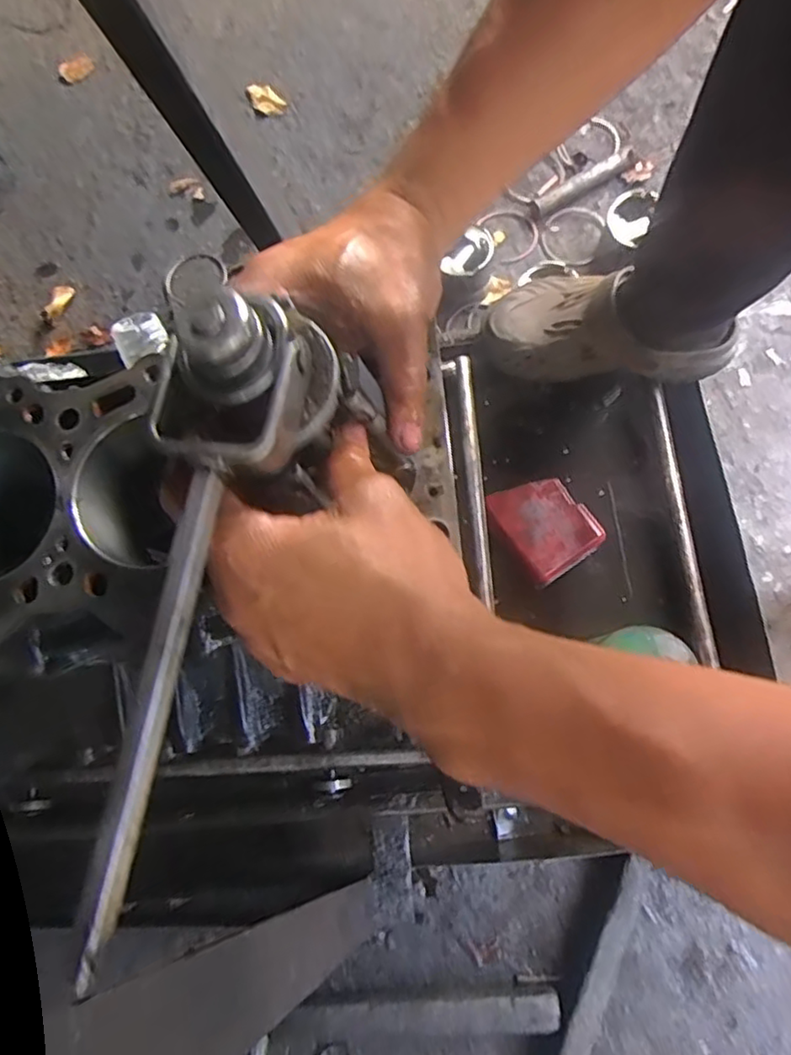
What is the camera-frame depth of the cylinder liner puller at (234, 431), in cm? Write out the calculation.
Edge pixels: (187, 257), (80, 1003)
Actual size parallel to the image plane: about 26.7 cm
Size in the image = sqrt((187 - 80)^2 + (1003 - 257)^2) = 754 px
Focal length: about 640 px
Distance = focal length * actual size / size in the image = 640 * 26.7 / 754 = 22.7 cm
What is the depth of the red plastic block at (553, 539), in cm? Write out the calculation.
Edge pixels: (497, 491), (559, 579)
Actual size parallel to the image plane: about 14.0 cm
Size in the image = sqrt((559 - 497)^2 + (579 - 491)^2) = 108 px
Distance = focal length * actual size / size in the image = 640 * 14.0 / 108 = 83.0 cm
